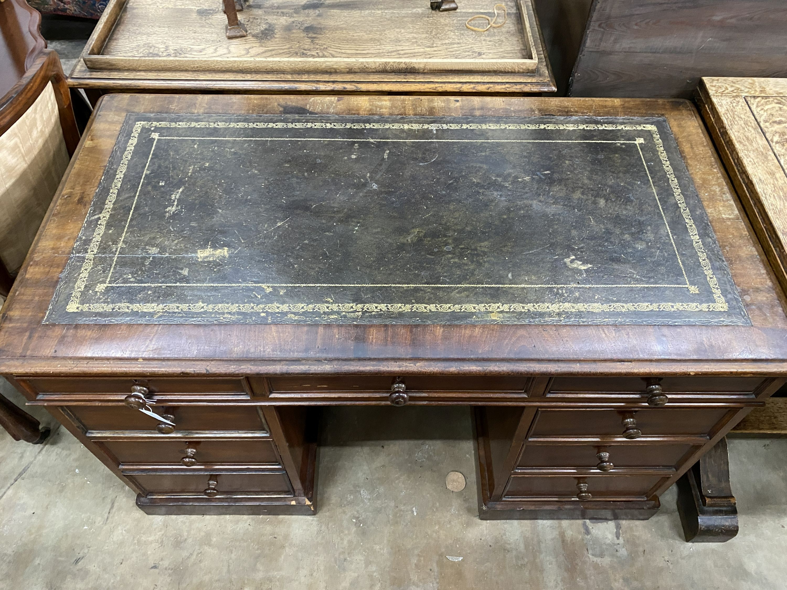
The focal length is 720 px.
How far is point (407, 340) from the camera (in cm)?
112.9
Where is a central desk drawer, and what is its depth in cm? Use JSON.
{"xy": [410, 385], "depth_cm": 121.6}
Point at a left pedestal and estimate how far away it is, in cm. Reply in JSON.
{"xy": [190, 441], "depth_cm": 138.9}
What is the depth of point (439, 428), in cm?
185.9
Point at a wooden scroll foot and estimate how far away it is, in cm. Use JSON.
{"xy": [708, 499], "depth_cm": 162.1}
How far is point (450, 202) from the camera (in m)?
1.311
